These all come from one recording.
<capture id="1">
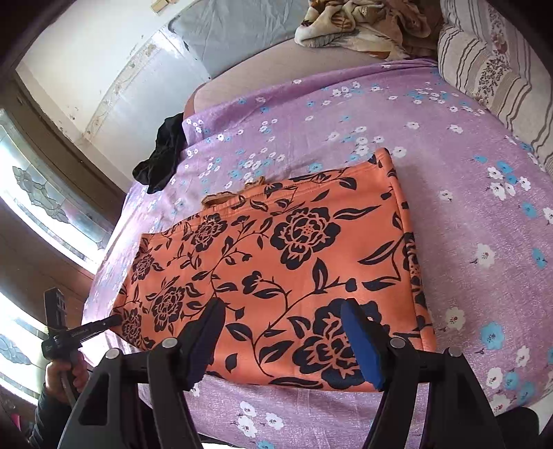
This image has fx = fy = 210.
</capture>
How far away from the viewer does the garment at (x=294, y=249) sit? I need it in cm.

Roughly 22.0 centimeters.

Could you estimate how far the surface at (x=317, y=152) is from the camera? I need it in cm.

Roughly 33.3 centimeters.

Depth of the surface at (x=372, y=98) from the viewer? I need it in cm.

Roughly 36.0 centimeters.

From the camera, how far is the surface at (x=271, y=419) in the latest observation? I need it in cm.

Roughly 15.1 centimeters.

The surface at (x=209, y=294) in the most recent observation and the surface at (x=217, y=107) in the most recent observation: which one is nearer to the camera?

The surface at (x=209, y=294) in the most recent observation.

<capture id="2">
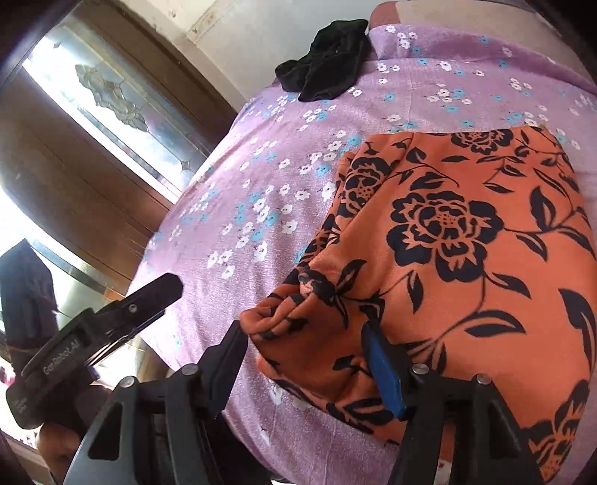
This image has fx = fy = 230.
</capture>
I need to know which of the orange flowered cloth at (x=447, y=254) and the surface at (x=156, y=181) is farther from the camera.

The surface at (x=156, y=181).

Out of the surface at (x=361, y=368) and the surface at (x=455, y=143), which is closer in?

The surface at (x=361, y=368).

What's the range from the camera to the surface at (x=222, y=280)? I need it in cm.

Roughly 26.9 centimeters.

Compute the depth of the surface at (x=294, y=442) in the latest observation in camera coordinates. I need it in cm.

Roughly 14.1 centimeters.

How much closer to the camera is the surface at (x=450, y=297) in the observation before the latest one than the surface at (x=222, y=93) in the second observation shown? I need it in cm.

76.4 centimeters.

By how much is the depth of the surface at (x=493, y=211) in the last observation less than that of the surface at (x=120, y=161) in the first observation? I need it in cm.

95.7 centimeters.

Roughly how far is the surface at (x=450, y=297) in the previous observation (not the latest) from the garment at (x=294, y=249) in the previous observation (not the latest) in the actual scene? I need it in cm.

Roughly 16.0 centimeters.

